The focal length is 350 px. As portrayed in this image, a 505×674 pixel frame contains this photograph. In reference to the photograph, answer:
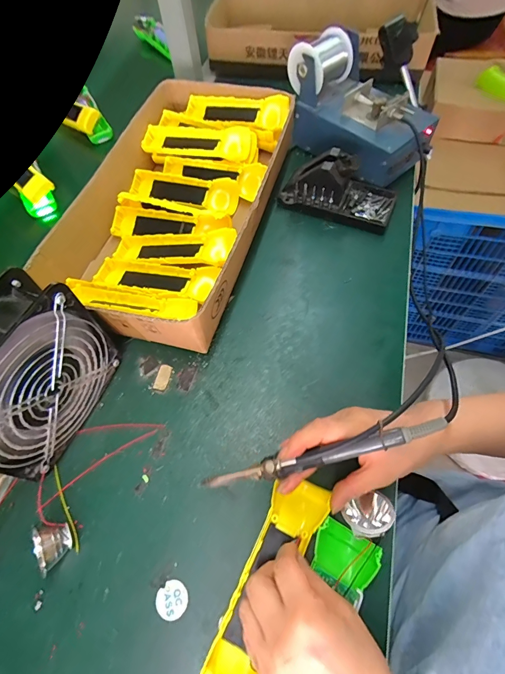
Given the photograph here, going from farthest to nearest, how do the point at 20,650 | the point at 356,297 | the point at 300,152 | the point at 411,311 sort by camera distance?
the point at 411,311
the point at 300,152
the point at 356,297
the point at 20,650

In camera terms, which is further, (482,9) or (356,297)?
(482,9)

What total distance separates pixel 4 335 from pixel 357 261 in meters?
0.40

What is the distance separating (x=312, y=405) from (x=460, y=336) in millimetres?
956

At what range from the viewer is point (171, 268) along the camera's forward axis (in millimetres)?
435

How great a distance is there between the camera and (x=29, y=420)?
0.968 ft

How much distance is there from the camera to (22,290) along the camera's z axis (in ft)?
0.99

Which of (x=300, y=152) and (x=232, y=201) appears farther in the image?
(x=300, y=152)

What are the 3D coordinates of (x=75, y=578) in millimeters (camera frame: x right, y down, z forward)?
(-157, 214, 309)

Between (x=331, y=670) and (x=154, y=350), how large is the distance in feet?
1.06

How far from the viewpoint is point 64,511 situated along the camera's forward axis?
0.33 metres

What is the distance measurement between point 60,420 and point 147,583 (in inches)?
6.55

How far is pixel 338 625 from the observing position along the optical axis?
21.5 cm

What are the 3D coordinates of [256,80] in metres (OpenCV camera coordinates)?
(0.009, -0.500, 0.680)

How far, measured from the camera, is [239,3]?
2.489ft

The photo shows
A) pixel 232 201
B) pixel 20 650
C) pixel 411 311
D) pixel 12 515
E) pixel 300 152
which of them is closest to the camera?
pixel 20 650

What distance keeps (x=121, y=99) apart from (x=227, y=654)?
1.08 m

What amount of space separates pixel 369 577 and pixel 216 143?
1.857 feet

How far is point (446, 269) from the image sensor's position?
0.90 metres

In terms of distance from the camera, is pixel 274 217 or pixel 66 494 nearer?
pixel 66 494

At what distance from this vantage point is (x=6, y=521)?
0.33 m

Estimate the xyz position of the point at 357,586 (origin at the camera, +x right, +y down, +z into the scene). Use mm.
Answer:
(84, 200, 279)

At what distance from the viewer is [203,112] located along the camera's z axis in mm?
568
